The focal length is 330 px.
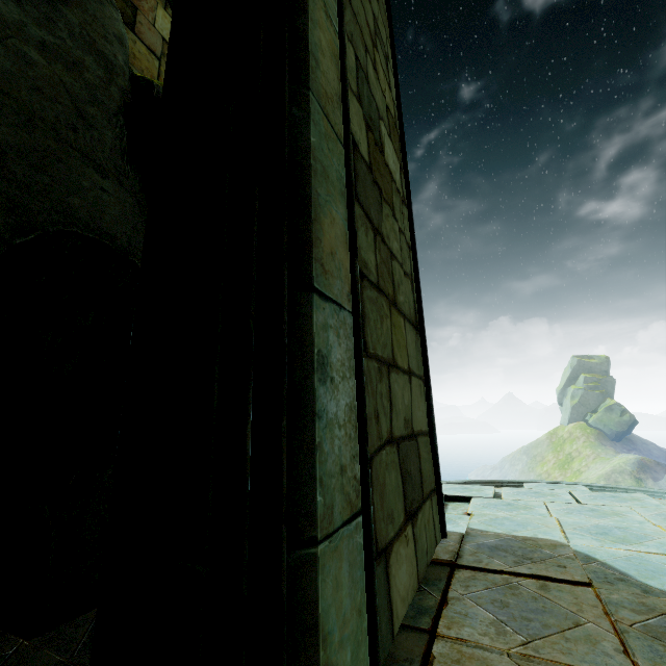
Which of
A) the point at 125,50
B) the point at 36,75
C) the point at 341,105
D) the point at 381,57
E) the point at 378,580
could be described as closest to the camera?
the point at 378,580

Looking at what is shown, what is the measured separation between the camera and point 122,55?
3.84 meters

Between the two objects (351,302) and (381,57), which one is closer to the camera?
(351,302)

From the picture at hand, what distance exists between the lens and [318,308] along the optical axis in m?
1.28

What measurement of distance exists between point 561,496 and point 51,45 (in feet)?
25.7

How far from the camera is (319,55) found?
1.70 meters

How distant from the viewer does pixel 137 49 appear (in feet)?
20.0

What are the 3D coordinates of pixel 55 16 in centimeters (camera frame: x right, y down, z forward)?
(-259, -296, 311)

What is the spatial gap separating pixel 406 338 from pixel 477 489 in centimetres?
405

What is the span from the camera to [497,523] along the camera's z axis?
11.8ft

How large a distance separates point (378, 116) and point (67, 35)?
306 cm

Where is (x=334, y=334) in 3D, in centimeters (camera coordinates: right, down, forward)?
(1, 1, 138)

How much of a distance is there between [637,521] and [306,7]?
5.37 metres

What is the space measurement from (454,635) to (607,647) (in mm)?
726

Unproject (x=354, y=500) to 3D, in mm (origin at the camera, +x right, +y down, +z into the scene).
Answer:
(85, 667, 1329)

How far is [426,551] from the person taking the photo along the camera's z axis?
2.44 m

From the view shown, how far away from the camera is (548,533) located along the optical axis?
10.7ft

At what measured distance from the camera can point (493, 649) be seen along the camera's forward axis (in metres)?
1.67

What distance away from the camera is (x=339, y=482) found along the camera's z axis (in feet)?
4.06

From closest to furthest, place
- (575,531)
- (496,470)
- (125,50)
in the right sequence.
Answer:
(575,531) < (125,50) < (496,470)

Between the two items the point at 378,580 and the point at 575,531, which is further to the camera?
the point at 575,531

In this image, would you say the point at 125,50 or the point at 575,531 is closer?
the point at 575,531

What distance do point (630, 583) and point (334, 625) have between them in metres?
2.49
